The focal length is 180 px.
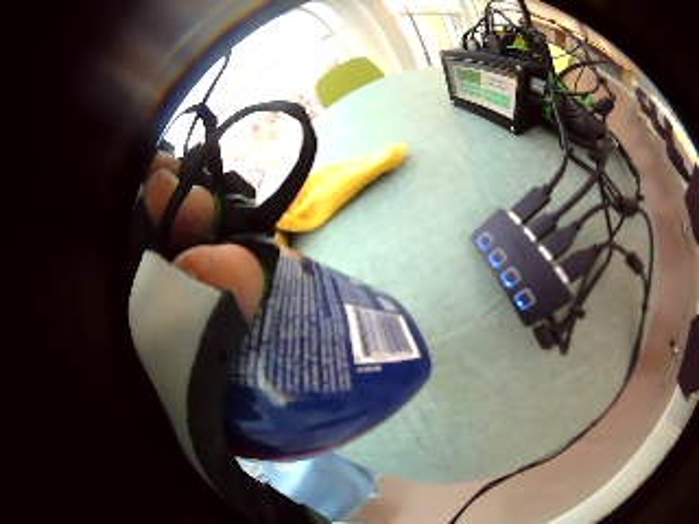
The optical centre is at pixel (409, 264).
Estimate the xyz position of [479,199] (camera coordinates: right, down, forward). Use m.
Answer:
(0.070, -0.064, 0.163)

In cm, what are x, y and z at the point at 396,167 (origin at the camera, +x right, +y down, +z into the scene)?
(-1.7, -12.6, 21.0)

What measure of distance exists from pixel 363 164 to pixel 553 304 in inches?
9.50

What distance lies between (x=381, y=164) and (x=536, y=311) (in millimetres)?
215

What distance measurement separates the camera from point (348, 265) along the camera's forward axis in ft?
0.648

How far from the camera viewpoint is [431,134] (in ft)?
0.679

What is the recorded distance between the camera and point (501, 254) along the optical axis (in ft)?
0.394

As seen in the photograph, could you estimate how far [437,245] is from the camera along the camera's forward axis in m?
0.167

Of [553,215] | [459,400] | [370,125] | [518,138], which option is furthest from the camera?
[370,125]

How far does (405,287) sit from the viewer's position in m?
0.169

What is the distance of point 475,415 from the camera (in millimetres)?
118

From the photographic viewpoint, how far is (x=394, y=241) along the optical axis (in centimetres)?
18.4

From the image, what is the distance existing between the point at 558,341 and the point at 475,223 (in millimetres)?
123

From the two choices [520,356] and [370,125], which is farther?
[370,125]

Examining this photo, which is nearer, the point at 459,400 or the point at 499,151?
the point at 459,400

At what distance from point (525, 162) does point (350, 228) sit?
0.732 ft

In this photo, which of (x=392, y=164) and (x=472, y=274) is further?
(x=392, y=164)

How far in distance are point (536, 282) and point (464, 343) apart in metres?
0.079

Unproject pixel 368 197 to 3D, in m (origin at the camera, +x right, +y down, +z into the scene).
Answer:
(-0.052, -0.083, 0.211)

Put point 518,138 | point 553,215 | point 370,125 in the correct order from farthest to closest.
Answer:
point 370,125
point 518,138
point 553,215

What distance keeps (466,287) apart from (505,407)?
122 millimetres

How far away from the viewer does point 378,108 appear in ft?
0.926

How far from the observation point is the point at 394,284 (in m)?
0.173
